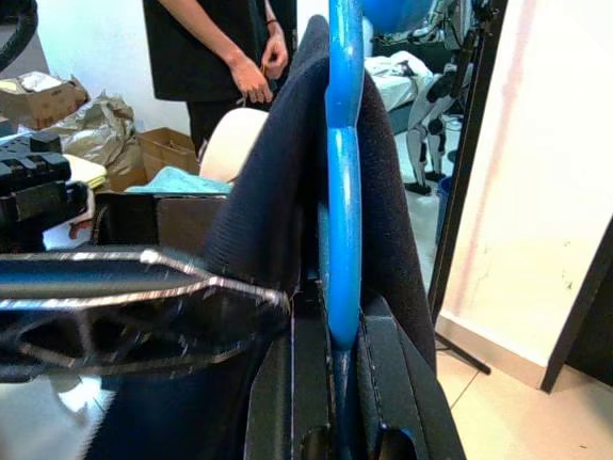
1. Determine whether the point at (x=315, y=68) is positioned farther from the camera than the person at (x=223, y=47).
No.
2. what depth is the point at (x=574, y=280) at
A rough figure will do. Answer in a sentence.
Along the camera's viewing axis, the point at (x=574, y=280) is 97 centimetres out.
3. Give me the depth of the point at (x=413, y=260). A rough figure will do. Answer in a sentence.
The depth of the point at (x=413, y=260) is 11 centimetres.
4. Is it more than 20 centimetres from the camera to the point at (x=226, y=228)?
No.
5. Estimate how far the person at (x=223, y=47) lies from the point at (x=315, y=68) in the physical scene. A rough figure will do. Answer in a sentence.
In the real scene, the point at (x=315, y=68) and the person at (x=223, y=47) are separated by 107 centimetres, point to point.
